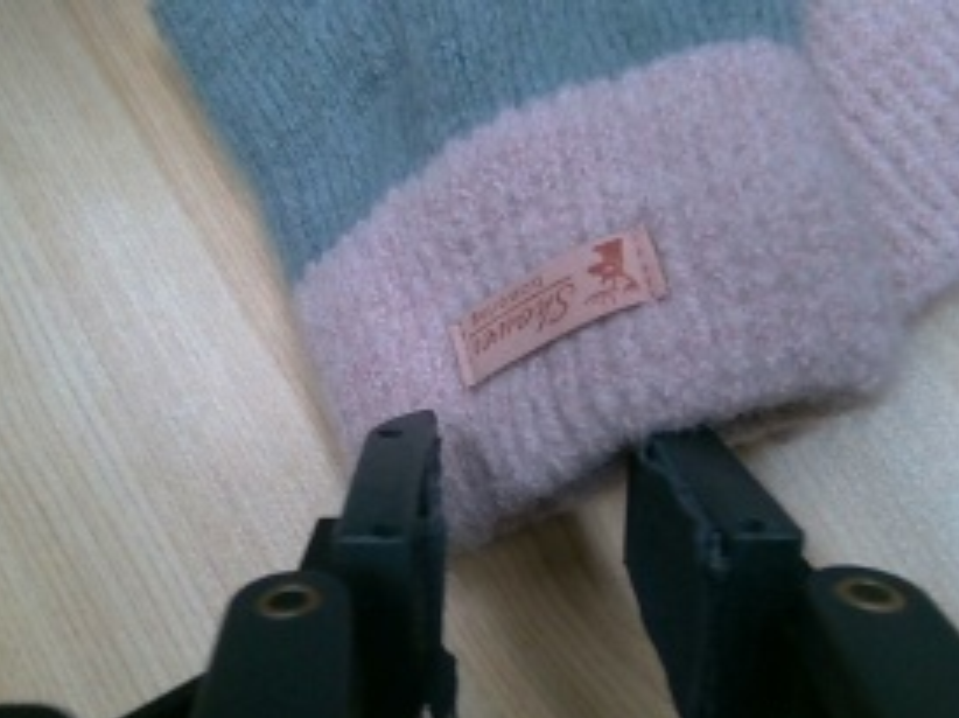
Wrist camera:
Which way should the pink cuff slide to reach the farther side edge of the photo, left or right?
left

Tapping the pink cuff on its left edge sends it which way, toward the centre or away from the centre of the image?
away from the centre

